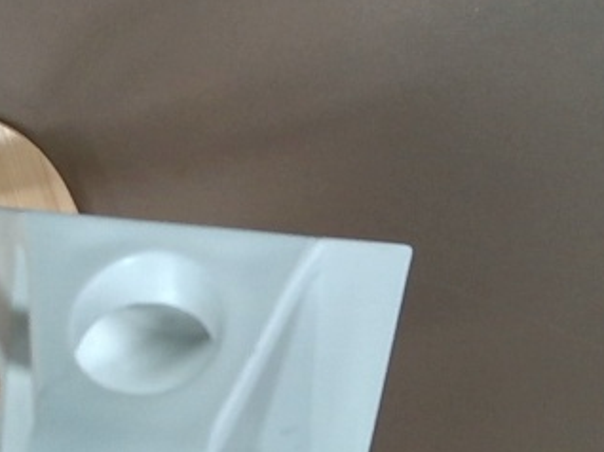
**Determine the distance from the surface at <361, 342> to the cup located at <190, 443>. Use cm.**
4.1

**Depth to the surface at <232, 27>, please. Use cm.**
36.2

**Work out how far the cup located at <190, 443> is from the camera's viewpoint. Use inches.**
4.7

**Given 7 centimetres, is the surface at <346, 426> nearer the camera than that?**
No.

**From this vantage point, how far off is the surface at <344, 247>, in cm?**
13.9

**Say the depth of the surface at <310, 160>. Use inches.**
15.0

